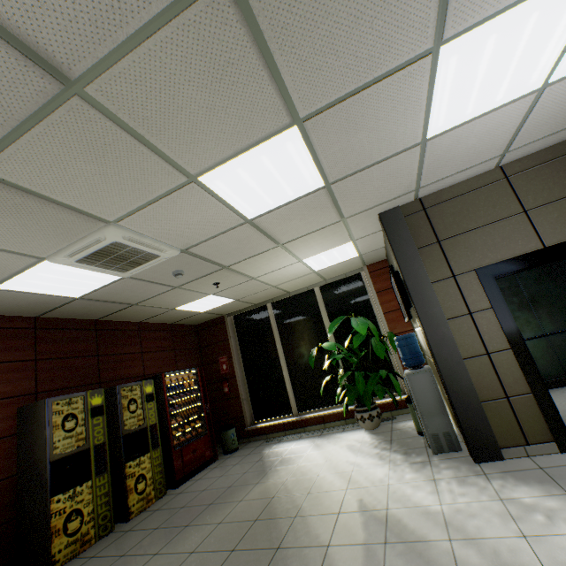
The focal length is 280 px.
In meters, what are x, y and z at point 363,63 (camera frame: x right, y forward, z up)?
(0.53, 1.85, 1.43)

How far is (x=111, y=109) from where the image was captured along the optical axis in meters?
1.72

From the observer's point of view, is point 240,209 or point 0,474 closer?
point 240,209

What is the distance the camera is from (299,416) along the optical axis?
6730mm

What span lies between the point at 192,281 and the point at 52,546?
365cm

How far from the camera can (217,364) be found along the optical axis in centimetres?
778

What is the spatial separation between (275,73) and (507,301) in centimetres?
599

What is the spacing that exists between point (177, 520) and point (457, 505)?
3.43m

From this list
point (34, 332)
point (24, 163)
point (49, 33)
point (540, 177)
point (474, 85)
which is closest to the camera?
point (49, 33)

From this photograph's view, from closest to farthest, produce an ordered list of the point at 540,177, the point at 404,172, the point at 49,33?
the point at 49,33 → the point at 404,172 → the point at 540,177

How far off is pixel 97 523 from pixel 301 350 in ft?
15.5

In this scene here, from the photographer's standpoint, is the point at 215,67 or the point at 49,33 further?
the point at 215,67

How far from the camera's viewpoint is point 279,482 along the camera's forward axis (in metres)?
4.13

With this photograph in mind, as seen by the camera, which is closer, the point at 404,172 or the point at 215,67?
the point at 215,67

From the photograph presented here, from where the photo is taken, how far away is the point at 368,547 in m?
2.35

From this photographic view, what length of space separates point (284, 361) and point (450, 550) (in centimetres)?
525

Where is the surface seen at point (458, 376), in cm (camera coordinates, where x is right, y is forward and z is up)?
(212, 342, -113)

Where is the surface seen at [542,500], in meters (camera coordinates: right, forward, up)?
(2.17, 2.37, -1.82)

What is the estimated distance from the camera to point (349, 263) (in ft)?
20.4

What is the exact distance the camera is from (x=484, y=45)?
194cm

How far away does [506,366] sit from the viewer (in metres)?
3.29

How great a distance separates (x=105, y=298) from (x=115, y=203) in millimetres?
2645

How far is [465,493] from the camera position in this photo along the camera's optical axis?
8.93 feet
